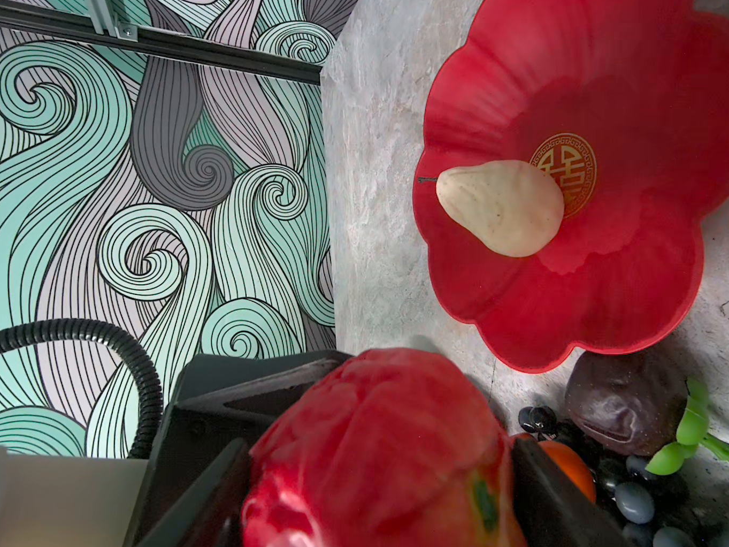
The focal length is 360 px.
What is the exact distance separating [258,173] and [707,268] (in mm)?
737

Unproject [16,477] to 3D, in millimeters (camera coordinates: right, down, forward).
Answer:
(-105, 57, 117)

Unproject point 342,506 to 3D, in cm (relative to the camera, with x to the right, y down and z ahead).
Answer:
(-0.4, 3.8, 6.5)

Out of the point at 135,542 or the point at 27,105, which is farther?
the point at 27,105

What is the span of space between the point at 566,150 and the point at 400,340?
12.38 inches

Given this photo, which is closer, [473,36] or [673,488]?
[673,488]

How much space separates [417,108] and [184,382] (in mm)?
395

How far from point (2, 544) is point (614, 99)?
0.34 meters

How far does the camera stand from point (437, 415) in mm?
75

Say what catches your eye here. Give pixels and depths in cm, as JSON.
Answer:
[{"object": "red flower-shaped bowl", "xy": [631, 77], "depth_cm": 21.1}, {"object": "cream pear", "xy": [500, 209], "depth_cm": 24.1}]

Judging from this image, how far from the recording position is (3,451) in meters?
0.12

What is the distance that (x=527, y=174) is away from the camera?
0.786ft

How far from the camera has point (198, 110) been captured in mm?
724

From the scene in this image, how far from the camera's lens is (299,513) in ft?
0.22

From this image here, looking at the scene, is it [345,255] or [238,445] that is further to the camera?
[345,255]

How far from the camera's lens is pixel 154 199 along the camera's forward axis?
2.261ft

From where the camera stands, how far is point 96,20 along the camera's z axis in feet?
2.00

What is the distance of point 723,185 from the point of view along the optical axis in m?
0.14
